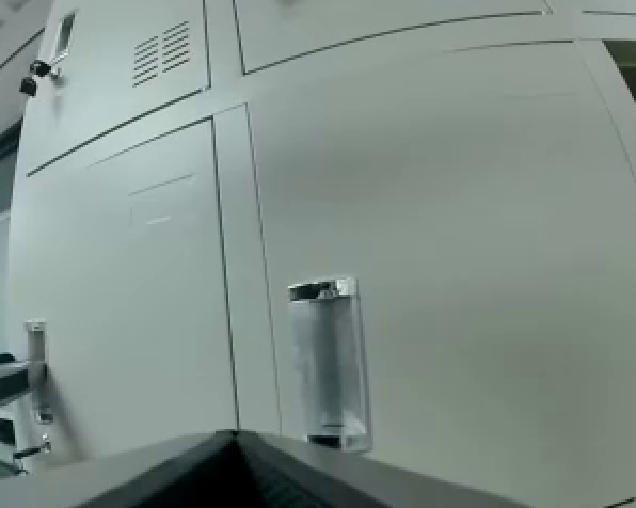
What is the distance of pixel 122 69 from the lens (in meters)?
0.282

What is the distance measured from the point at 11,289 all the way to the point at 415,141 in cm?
42.4

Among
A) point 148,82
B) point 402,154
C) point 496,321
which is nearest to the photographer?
point 496,321

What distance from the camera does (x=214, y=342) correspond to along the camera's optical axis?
21.2cm

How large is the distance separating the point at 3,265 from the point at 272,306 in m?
2.172

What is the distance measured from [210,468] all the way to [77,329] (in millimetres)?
240

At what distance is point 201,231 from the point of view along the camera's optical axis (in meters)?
0.229

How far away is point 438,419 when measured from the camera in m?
0.181

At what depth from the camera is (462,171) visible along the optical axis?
20.7 cm

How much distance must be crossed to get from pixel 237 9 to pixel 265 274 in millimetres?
255

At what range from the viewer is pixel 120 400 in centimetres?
21.5

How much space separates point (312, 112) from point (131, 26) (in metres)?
0.268

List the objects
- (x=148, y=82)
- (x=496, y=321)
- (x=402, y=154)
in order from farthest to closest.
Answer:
(x=148, y=82) → (x=402, y=154) → (x=496, y=321)

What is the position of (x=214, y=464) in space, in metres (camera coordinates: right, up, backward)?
(-0.029, -0.065, -0.084)

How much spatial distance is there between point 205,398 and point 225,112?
0.222 metres

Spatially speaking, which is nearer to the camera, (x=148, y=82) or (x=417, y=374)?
(x=417, y=374)

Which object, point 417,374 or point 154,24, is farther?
point 154,24

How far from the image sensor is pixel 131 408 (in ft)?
0.697

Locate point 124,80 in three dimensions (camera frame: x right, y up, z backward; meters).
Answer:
(-0.190, 0.188, -0.278)

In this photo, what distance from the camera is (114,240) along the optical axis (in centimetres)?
24.3

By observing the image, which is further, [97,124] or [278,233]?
[97,124]

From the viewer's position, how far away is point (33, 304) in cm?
25.0

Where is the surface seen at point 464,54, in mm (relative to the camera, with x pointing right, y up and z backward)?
(112, 144, -221)
